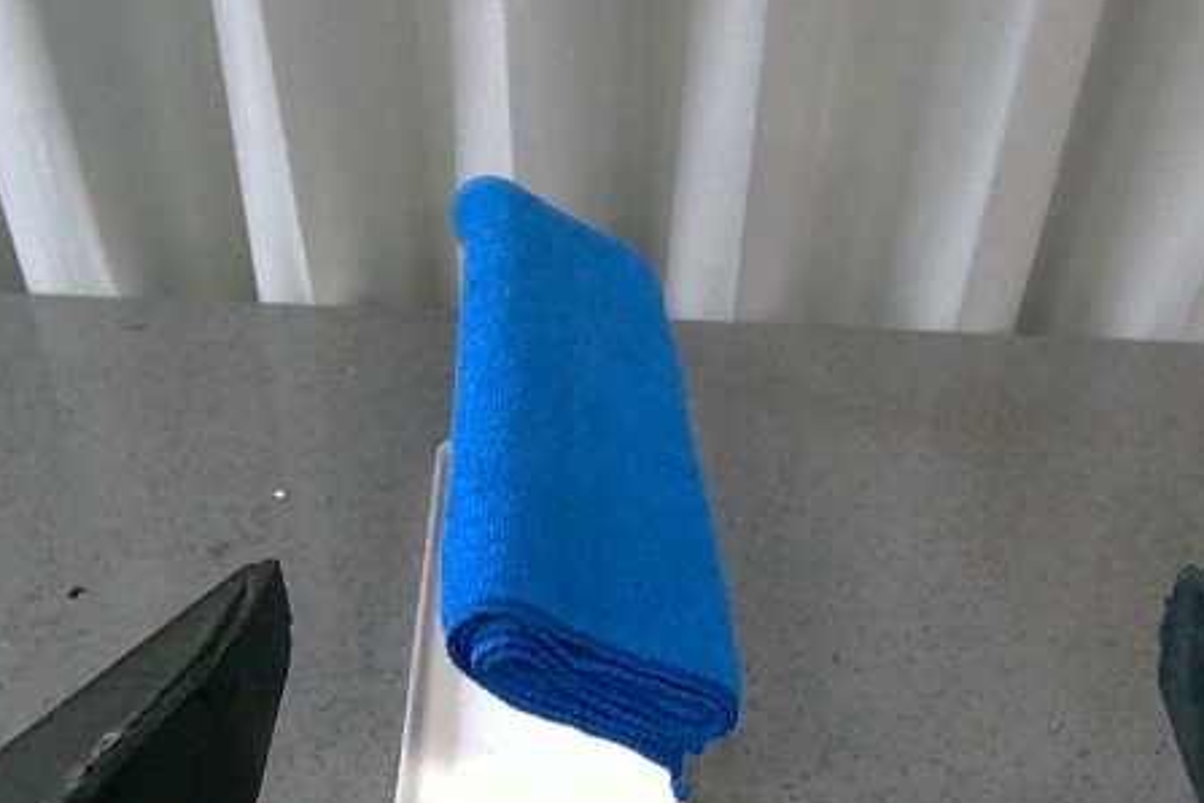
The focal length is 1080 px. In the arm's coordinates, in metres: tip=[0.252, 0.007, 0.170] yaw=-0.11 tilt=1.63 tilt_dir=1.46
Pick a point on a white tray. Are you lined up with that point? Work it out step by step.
White tray: pixel (534, 758)
Spot straight below the gripper: below the picture
Offset right in the picture: about -0.032 m
Offset up in the picture: about 0.234 m
Picture right, in the arm's axes = (cos(yaw), sin(yaw)) = (cos(-0.11), sin(-0.11)) = (0.994, -0.110)
Picture up, in the arm's axes = (-sin(yaw), cos(yaw)) = (0.110, 0.994)
Move = offset right * picture right + offset up * picture up = -0.032 * (0.994, -0.110) + 0.234 * (0.110, 0.994) = (-0.006, 0.236) m
New position = tip + move = (0.252, 0.007) + (-0.006, 0.236) = (0.246, 0.243) m
Distance to move = sqrt((-0.006)^2 + 0.236^2) = 0.236 m
Lined up (within 0.02 m)? 0.236 >= 0.02, so no
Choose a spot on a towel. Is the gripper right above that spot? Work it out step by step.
Towel: pixel (577, 475)
Spot straight below the gripper: below the picture
Offset right in the picture: about -0.017 m
Offset up in the picture: about 0.224 m
Picture right, in the arm's axes = (cos(yaw), sin(yaw)) = (cos(-0.11), sin(-0.11)) = (0.994, -0.110)
Picture up, in the arm's axes = (-sin(yaw), cos(yaw)) = (0.110, 0.994)
Move = offset right * picture right + offset up * picture up = -0.017 * (0.994, -0.110) + 0.224 * (0.110, 0.994) = (0.008, 0.225) m
New position = tip + move = (0.252, 0.007) + (0.008, 0.225) = (0.260, 0.232) m
Distance to move = sqrt(0.008^2 + 0.225^2) = 0.225 m
Lined up (within 0.02 m)? 0.225 >= 0.02, so no
